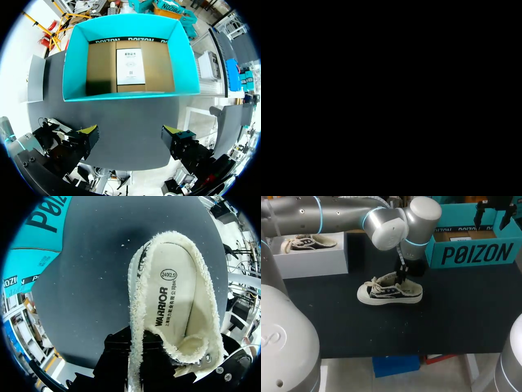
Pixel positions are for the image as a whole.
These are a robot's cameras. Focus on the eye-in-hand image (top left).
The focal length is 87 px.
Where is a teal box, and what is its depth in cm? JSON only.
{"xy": [73, 70], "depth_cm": 23.7}
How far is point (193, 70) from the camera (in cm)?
21.0
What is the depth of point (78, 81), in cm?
27.9
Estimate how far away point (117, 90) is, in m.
0.347
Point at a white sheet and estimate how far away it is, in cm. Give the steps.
Pixel: (131, 67)
Opposite edges: (116, 67), (143, 66)
Apparent size = sqrt((143 - 116)**2 + (67 - 66)**2) = 27 px
True size ~ 11.3 cm
Distance = focal length * true size / apparent size = 87 * 11.3 / 27 = 36.4 cm
